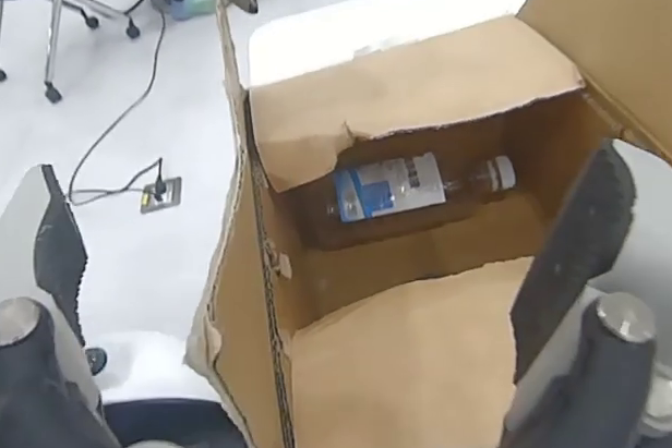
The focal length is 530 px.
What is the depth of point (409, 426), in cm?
21.9
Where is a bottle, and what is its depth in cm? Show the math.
Location: (374, 192)
Endpoints: (326, 210), (515, 173)
Apparent span = √((515 − 326)² + (210 − 173)²) = 193 px
Actual span ≈ 17.3 cm
Distance from the camera = focal length × actual span / apparent span = 530 × 17.3 / 193 = 47.5 cm
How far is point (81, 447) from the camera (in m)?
0.065
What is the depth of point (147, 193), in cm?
152.3
